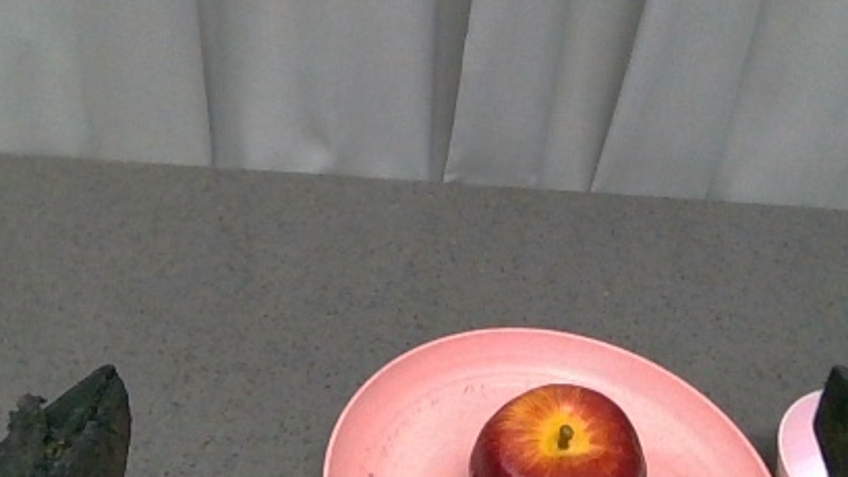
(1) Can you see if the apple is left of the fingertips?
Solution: No
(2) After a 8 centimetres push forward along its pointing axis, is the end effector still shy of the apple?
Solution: Yes
